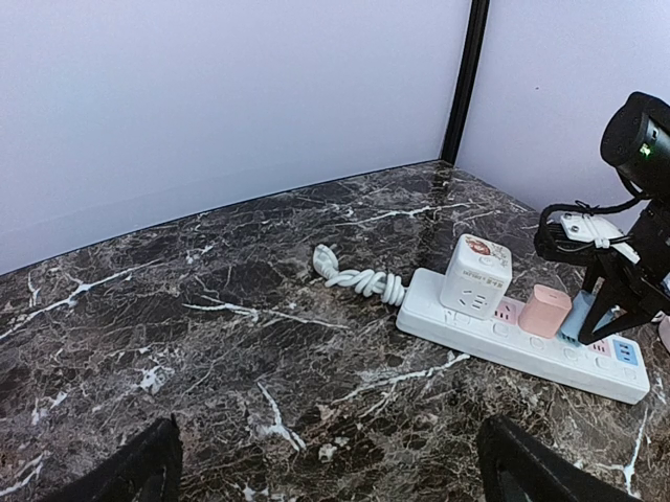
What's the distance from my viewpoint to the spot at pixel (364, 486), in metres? 0.220 metres
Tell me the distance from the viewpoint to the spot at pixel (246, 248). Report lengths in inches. 17.3 inches
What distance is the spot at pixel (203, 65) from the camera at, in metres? 0.413 metres
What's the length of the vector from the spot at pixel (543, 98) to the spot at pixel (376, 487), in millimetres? 750 millimetres
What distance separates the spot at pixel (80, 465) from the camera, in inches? 7.6 inches
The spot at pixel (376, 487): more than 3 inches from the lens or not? yes
